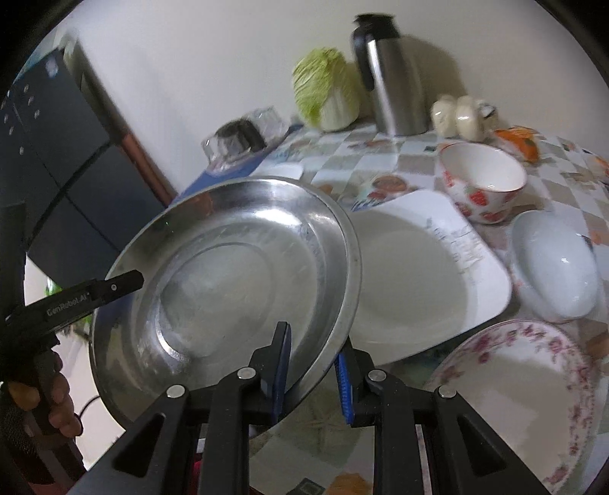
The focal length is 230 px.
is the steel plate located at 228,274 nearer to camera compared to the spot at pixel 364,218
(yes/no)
Yes

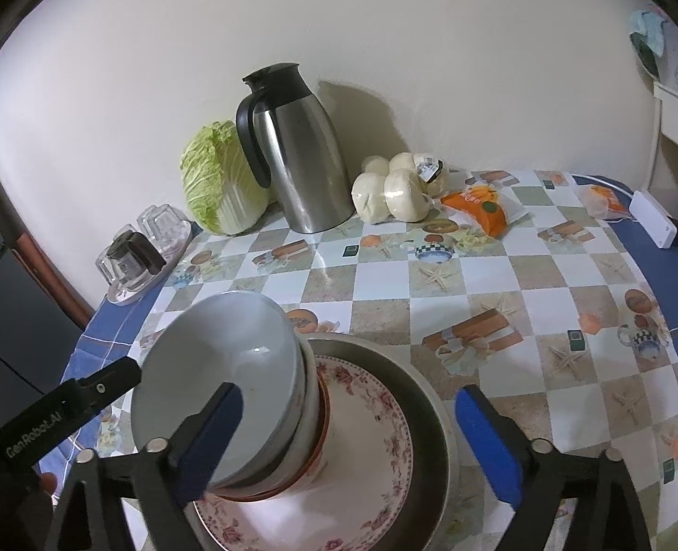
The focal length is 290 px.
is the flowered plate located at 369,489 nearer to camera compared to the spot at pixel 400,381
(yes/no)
Yes

